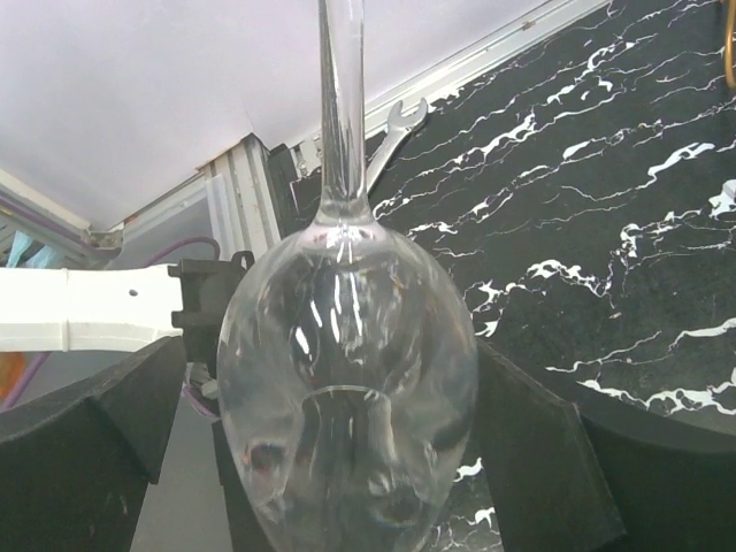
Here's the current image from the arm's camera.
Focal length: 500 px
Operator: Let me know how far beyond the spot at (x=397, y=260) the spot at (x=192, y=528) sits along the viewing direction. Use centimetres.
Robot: 35.1 centimeters
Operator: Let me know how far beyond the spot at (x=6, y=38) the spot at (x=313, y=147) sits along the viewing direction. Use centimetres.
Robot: 17.8 centimeters
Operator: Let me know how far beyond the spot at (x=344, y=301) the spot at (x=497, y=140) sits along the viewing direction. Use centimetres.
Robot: 41.4 centimeters
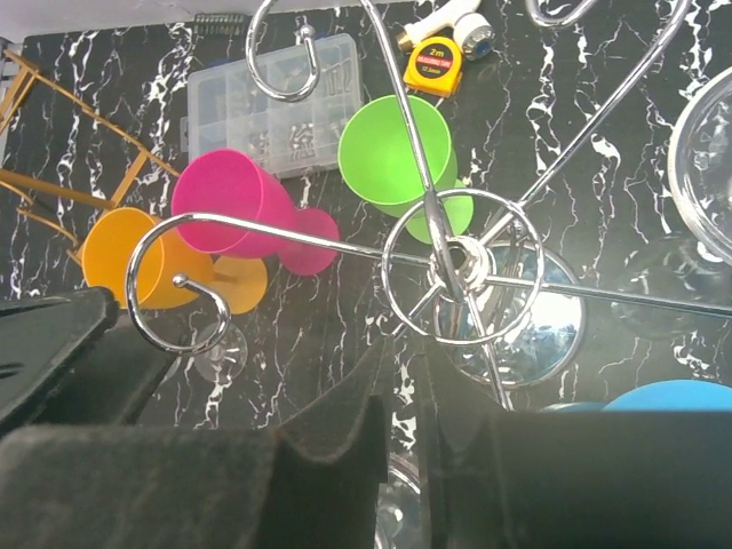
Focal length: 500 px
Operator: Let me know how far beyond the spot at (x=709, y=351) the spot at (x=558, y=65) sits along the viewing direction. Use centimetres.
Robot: 8.0 centimeters
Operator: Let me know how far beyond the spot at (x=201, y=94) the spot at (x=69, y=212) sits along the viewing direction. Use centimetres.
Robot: 9.6 centimeters
